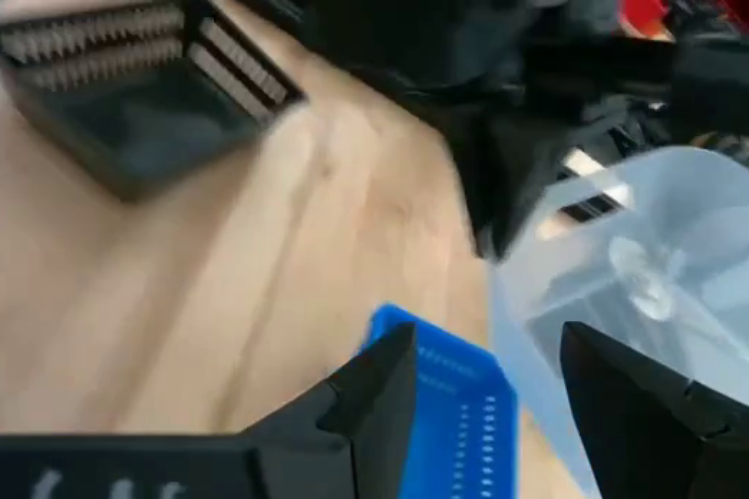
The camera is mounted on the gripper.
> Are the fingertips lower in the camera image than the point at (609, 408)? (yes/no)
no
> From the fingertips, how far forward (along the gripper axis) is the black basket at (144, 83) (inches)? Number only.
10.4
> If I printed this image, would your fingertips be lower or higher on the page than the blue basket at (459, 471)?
higher
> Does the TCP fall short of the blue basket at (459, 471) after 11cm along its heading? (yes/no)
yes
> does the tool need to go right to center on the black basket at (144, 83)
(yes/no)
no
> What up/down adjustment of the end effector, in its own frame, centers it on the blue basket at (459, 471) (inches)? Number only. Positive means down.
7.3
